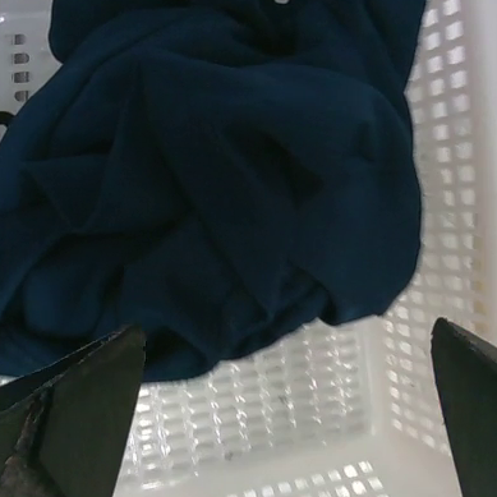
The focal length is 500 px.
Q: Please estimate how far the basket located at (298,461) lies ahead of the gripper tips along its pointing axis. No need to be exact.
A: About 3 centimeters.
